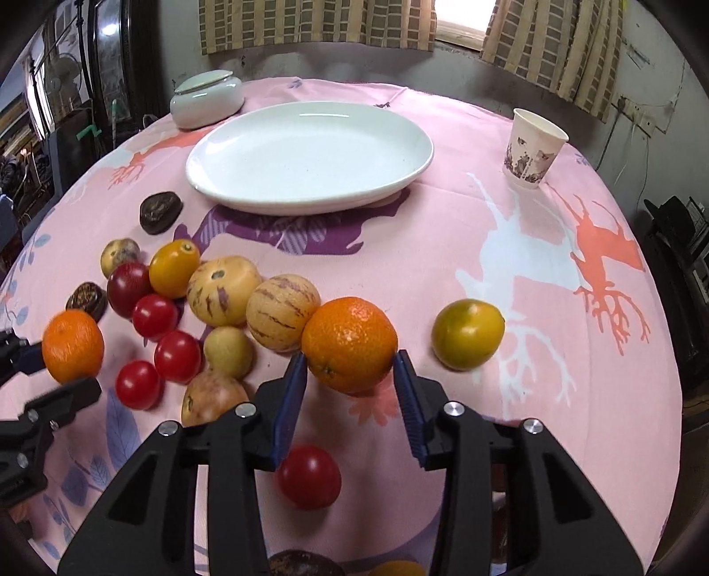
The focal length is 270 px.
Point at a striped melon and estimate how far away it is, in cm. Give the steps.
Pixel: (282, 312)
Edge pixels: (264, 346), (297, 275)
Span in pixels = sqrt((297 - 264)**2 + (346 - 275)**2) = 78 px
True span ~ 4.0 cm
Distance from the camera = focal length * true span / span in pixels = 270 * 4.0 / 78 = 13.8 cm
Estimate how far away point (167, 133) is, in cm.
34.7
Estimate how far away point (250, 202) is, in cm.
17.4
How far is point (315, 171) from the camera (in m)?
0.247
